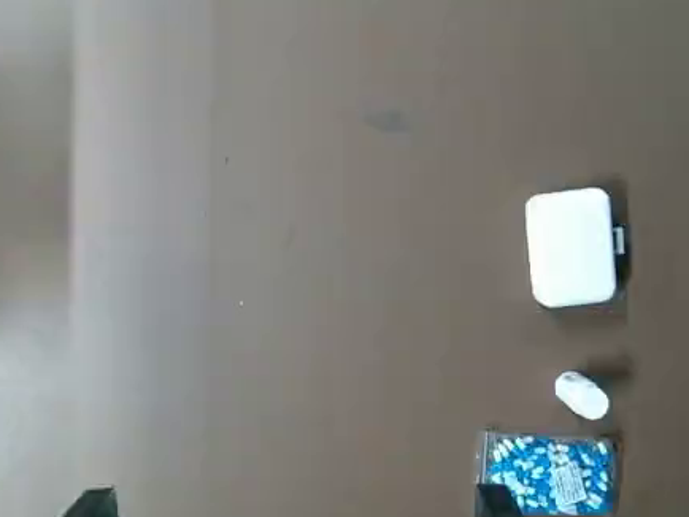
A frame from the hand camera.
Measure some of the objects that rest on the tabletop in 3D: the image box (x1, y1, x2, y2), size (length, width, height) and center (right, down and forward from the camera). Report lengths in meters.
1. white plastic box: [525, 187, 622, 309], [0.108, 0.079, 0.035], [0.217, -0.011, 0.594] m
2. small white oval object: [554, 371, 610, 420], [0.034, 0.033, 0.057], [0.228, 0.131, 0.595] m

